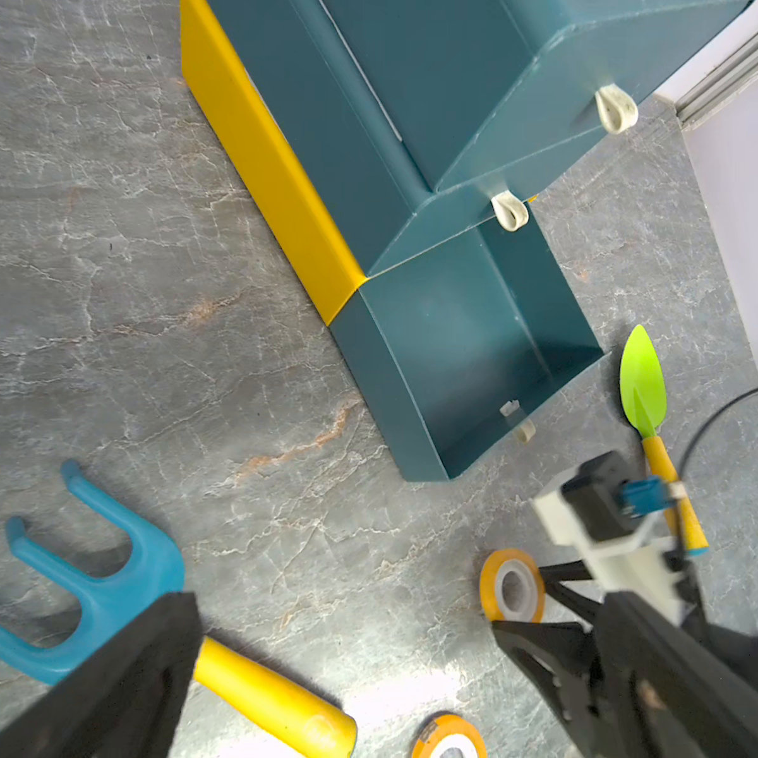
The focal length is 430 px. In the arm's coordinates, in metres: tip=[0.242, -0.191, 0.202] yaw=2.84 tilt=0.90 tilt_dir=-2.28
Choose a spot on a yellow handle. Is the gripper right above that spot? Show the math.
Yellow handle: at (273, 701)
Spot straight below the gripper: (250, 561)
Gap right in the image ≈ 0.015 m
Gap up in the image ≈ -0.063 m
Image right, in the arm's axes = (cos(yaw), sin(yaw)) = (cos(2.84), sin(2.84)) = (-0.955, 0.297)
Image up, in the arm's axes = (-sin(yaw), cos(yaw)) = (-0.297, -0.955)
Move = gap right × image right + gap up × image up = 0.015 × (-0.955, 0.297) + (-0.063) × (-0.297, -0.955) = (0.004, 0.065) m
New position = tip + move = (0.242, -0.191) + (0.004, 0.065) = (0.246, -0.126) m
Distance to move = √(0.004² + 0.065²) = 0.065 m
Lined up (within 0.02 m)? 0.065 ≥ 0.02, so no
